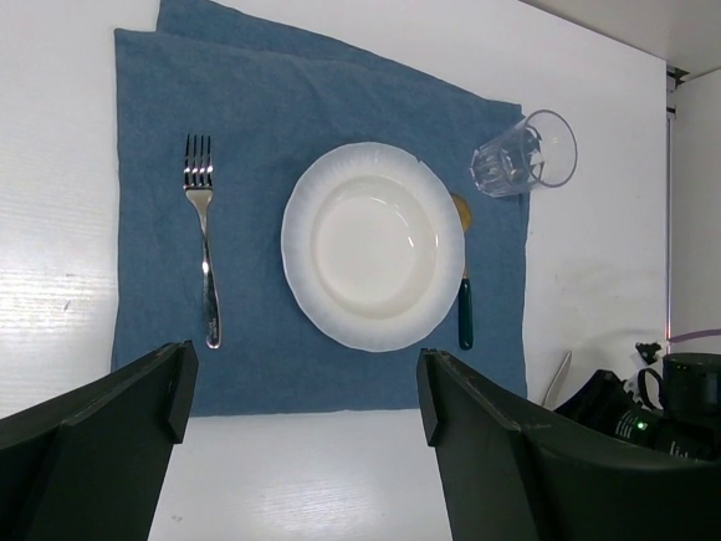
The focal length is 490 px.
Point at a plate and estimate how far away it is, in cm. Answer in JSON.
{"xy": [371, 224], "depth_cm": 51.6}
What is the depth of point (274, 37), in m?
0.479
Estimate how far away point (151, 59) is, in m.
0.433
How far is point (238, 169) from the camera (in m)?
0.461
